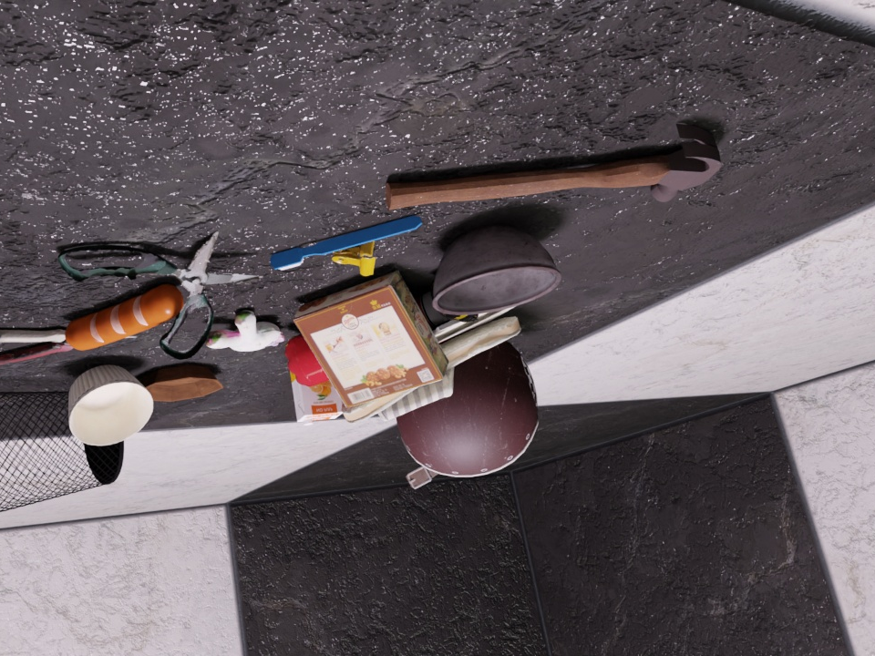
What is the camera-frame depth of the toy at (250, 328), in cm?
109.3
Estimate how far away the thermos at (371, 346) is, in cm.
111.2
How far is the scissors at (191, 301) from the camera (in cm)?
86.8
